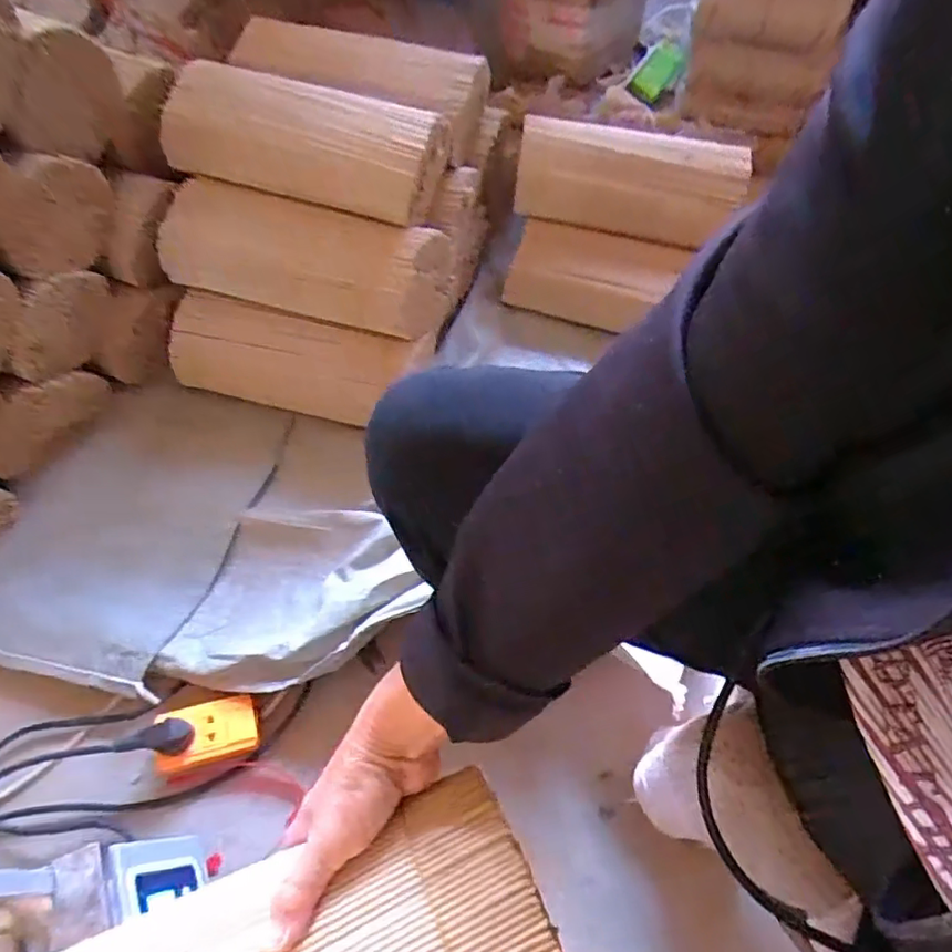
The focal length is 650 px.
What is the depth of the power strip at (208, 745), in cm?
64.7
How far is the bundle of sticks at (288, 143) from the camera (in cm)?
77.9
